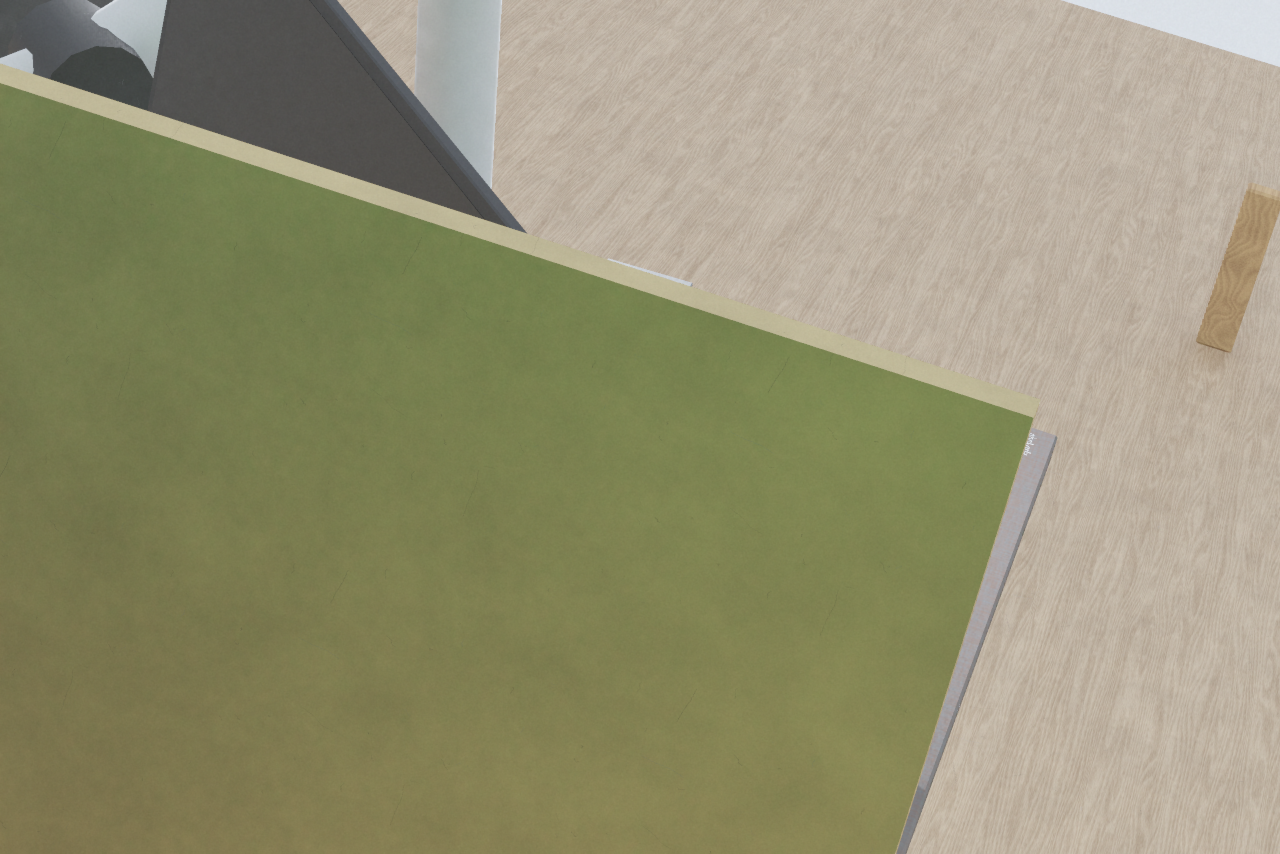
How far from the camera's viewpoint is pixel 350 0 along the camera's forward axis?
551.6 centimetres

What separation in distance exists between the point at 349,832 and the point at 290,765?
0.132 feet

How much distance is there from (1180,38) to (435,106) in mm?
4326

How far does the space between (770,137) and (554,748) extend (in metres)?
4.04

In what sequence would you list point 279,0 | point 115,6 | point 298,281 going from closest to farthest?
point 298,281 → point 279,0 → point 115,6

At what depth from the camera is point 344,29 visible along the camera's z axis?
1705 mm

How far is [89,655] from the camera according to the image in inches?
57.00

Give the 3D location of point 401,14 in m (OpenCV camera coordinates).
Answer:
(-0.404, -0.700, 5.513)

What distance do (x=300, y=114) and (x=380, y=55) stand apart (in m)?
0.10

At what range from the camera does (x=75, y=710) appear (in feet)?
4.79

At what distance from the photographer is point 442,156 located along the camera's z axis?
158.3 centimetres

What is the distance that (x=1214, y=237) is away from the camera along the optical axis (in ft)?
17.91

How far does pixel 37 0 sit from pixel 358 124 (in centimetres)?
150.4

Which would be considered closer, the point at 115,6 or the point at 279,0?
the point at 279,0

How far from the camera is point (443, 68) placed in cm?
231.6

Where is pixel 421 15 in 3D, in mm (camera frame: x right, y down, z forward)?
(-155, -293, 2312)

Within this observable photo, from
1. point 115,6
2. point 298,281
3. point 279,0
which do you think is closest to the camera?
point 298,281

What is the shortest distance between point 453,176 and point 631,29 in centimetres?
419.1

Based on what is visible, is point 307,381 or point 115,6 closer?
point 307,381

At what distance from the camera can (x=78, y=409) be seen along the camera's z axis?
55.19 inches

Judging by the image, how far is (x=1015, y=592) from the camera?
4.11 m

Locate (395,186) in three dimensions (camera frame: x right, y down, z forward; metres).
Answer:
(-0.123, -0.121, 1.636)
